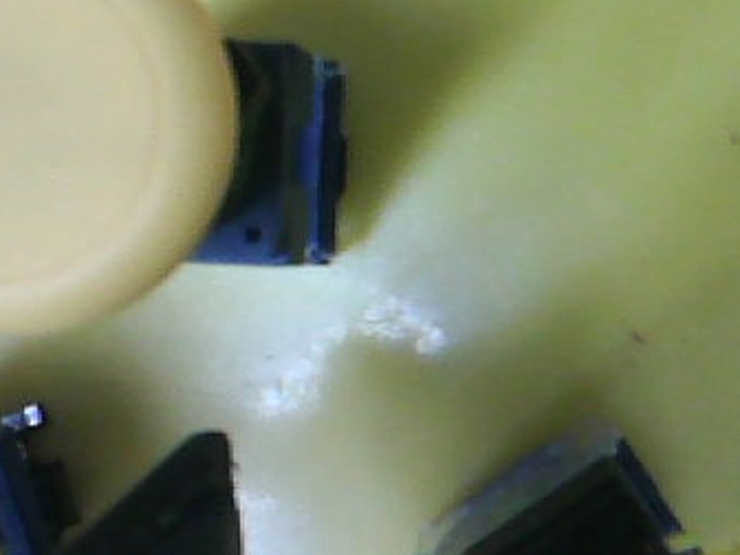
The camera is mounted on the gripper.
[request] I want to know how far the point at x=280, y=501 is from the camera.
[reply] Around 176 millimetres
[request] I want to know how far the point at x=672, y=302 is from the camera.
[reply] Around 165 millimetres
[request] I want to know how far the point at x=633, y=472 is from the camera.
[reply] Around 166 millimetres
